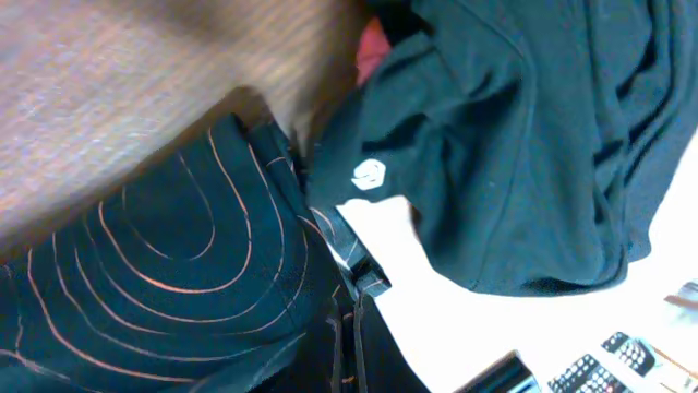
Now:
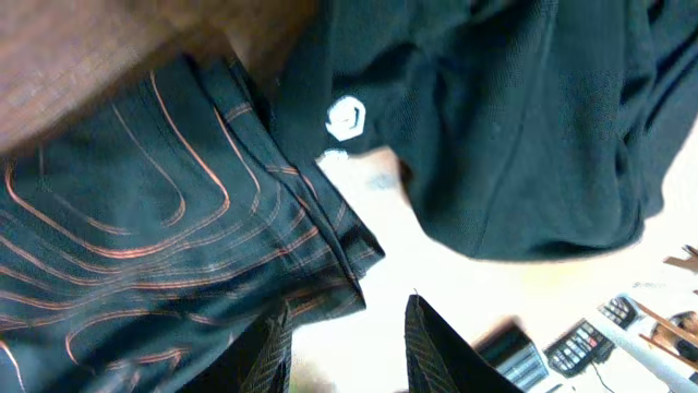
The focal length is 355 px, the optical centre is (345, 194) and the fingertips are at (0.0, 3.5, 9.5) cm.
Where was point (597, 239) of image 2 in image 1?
[582, 278]
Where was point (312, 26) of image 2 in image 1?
[347, 107]
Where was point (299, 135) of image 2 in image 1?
[331, 187]
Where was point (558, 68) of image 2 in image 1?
[541, 137]
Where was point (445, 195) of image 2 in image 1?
[449, 236]
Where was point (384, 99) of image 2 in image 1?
[400, 160]
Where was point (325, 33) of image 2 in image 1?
[357, 114]
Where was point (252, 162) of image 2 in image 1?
[284, 203]
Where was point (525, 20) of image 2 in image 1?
[510, 105]
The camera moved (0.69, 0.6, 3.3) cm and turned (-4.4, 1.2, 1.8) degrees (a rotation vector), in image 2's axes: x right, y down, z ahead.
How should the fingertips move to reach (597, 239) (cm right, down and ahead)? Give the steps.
Match in image 1: (582, 278)
Lens distortion: small
Without the rotation = (582, 278) rotated by (4.4, -1.2, -1.8) degrees = (570, 242)
Shift in x = 570 - 597 = -27 px
Pixels from centre = 570 - 345 = 225 px
Depth = (focal length * move right - pixels from centre * move ahead) / shift = (355 * 0.69 - 225 * 3.3) / (-27) = (244.95 - 742.5) / (-27) = -497.55 / (-27) = 18.4 cm
Right of the camera = (x - centre x) * depth / focal length = (597 - 345) * 18.4 / 355 = 13.1 cm
Down from the camera = (y - centre y) * depth / focal length = (239 - 194) * 18.4 / 355 = 2.3 cm
From the fingertips = (right, down, depth) - fingertips = (13.1, 2.3, 18.4) - (0.0, 3.5, 9.5) = (13.1, -1.2, 8.9) cm
If I closed now, would that point be between the fingertips? no
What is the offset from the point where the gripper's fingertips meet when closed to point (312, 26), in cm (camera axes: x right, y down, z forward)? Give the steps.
Match in image 1: (347, 107)
Lens distortion: small
Without the rotation = (347, 107) rotated by (4.4, -1.2, -1.8) degrees = (336, 78)
Shift in y = 78 - 26 = 52 px
Pixels from centre = 78 - 194 = -116 px
Depth = (focal length * move down - pixels from centre * move ahead) / shift = (355 * 0.6 - (-116) * 3.3) / 52 = (213 - (-382.8)) / 52 = 595.8 / 52 = 11.5 cm
Right of the camera = (x - centre x) * depth / focal length = (312 - 345) * 11.5 / 355 = -1.1 cm
Down from the camera = (y - centre y) * depth / focal length = (26 - 194) * 11.5 / 355 = -5.4 cm
From the fingertips = (right, down, depth) - fingertips = (-1.1, -5.4, 11.5) - (0.0, 3.5, 9.5) = (-1.1, -8.9, 2.0) cm
If I closed now, would that point be between the fingertips? no
